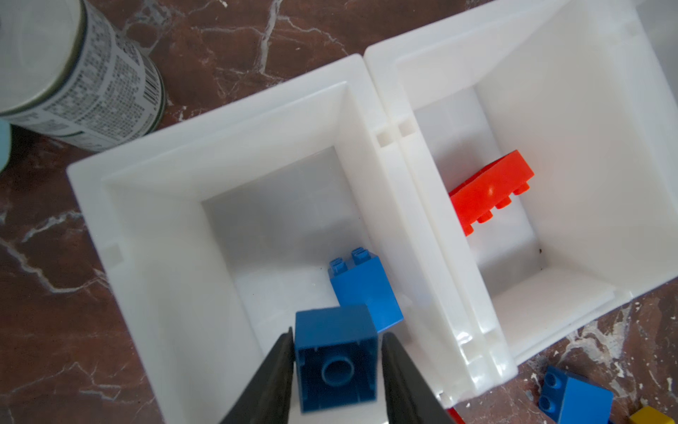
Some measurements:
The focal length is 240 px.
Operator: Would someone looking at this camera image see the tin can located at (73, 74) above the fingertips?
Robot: Yes.
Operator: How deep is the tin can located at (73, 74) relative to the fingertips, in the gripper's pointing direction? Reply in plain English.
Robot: The remaining forward travel before the fingers are even with the tin can located at (73, 74) is 63 millimetres.
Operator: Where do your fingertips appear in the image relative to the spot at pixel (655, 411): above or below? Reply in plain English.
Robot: In the image, the fingertips are above the spot at pixel (655, 411).
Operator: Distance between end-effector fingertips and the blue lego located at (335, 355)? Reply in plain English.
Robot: From the end effector fingertips to the blue lego located at (335, 355) it is 4 millimetres.
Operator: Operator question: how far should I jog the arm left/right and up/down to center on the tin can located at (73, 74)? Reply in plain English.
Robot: Pointing the fingers straight at the tin can located at (73, 74) calls for a shift of 119 millimetres left and 91 millimetres up.
